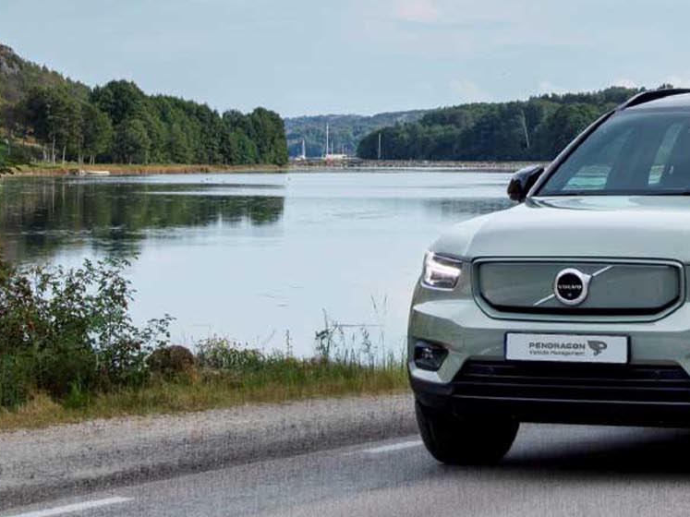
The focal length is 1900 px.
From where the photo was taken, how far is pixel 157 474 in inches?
352

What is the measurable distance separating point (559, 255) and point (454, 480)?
1266 mm

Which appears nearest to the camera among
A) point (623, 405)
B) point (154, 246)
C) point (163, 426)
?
point (623, 405)

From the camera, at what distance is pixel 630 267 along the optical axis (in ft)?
25.8

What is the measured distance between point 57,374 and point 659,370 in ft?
29.5

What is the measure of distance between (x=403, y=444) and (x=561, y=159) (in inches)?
66.6

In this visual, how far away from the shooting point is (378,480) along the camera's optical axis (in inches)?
337

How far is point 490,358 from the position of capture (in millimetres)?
7915

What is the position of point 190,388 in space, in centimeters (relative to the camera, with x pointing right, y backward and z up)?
(-115, -1413, -97)

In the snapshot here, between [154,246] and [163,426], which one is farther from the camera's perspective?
[154,246]

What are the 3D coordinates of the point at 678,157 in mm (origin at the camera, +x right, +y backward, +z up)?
(1606, -9230, 488)

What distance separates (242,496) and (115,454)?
147 cm

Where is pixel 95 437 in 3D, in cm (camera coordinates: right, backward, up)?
(-132, -1002, -95)

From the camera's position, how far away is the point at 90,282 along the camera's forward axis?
18474 millimetres

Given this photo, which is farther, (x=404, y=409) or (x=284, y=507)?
(x=404, y=409)

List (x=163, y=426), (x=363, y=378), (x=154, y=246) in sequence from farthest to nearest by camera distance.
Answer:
(x=154, y=246), (x=363, y=378), (x=163, y=426)

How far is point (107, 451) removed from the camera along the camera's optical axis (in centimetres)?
947

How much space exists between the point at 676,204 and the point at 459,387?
1.46 metres

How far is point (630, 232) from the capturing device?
26.3 ft

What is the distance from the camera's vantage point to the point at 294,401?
12082 mm

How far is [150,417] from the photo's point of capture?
11124 mm

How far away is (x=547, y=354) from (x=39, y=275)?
11.4 metres

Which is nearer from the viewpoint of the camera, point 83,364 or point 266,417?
point 266,417
